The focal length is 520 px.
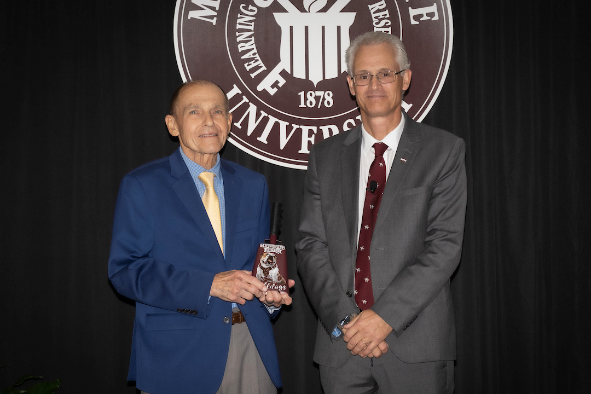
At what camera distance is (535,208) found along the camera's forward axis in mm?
2870

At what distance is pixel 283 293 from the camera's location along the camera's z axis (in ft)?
5.73

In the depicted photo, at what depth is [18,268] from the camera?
9.50ft

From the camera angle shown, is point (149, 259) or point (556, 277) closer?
point (149, 259)

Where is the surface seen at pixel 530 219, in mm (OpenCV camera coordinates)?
(1312, 124, 2854)

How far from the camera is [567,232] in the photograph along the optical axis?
288cm

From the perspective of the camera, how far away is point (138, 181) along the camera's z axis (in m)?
1.85

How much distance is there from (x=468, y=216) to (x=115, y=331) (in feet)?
6.81

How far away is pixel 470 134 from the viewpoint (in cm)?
286

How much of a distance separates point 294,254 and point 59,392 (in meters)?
1.52

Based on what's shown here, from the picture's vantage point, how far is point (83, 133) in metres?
2.90

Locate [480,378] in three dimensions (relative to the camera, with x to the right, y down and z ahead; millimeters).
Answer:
(1029, 1011, 2832)

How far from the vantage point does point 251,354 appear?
1.85 m

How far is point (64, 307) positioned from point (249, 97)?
1.57m

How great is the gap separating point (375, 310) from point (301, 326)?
1.22 m

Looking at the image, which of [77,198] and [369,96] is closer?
[369,96]

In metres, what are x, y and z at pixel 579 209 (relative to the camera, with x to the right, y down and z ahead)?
(1.61, 0.07, 2.89)

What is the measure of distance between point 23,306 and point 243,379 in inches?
66.8

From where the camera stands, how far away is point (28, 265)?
2.89 meters

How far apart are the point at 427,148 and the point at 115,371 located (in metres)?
2.14
